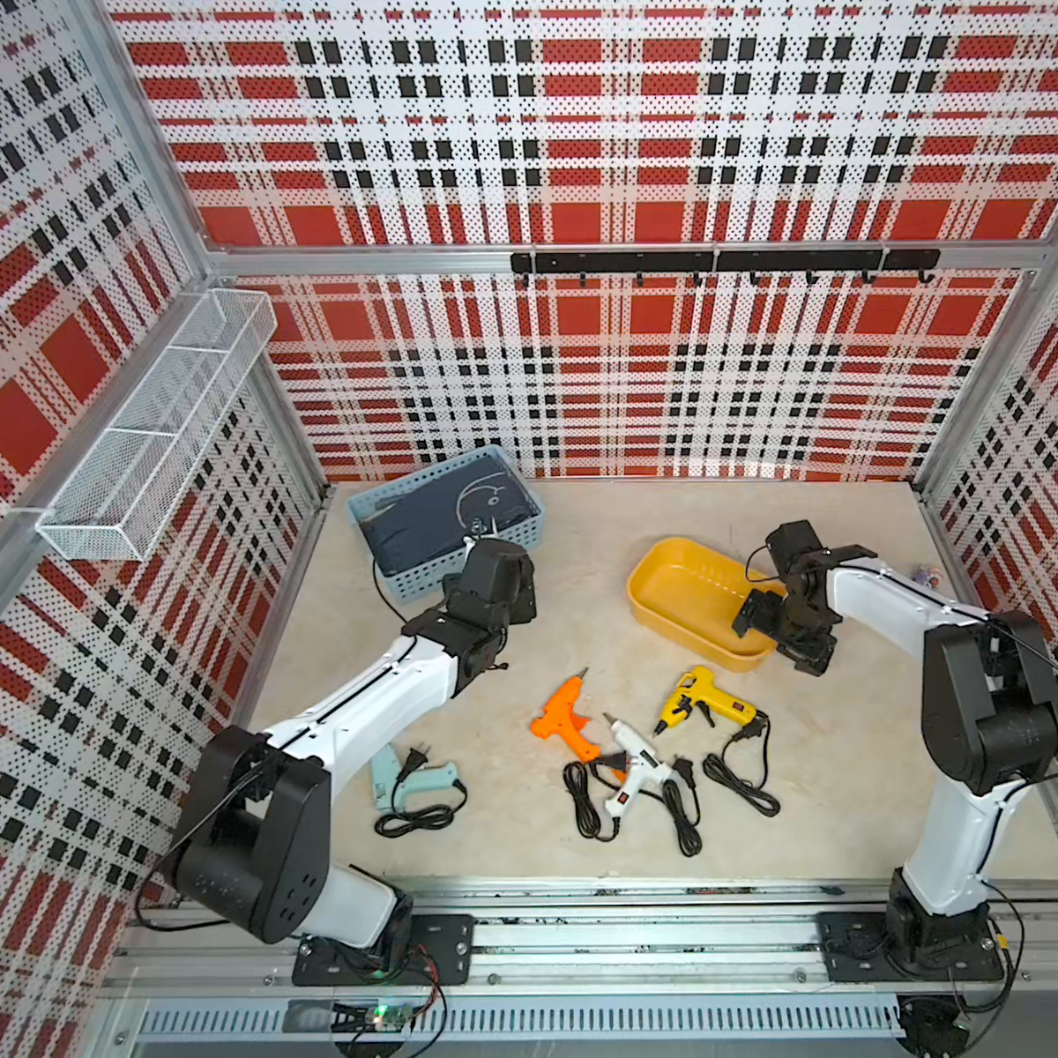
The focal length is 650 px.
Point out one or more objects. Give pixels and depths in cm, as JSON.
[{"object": "yellow glue gun", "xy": [692, 690], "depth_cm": 93.7}, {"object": "white glue gun", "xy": [649, 765], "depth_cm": 87.4}, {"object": "orange glue gun", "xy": [561, 717], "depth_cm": 92.4}, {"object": "dark cloth in basket", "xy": [443, 518], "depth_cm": 111.6}, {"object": "black hook rail", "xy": [637, 264], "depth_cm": 89.9}, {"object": "green circuit board", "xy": [346, 1017], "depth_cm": 73.2}]
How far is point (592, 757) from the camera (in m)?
0.877
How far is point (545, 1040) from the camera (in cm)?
69.9
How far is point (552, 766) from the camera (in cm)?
90.3
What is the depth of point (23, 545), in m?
0.604
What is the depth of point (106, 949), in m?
0.742
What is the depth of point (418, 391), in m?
1.129
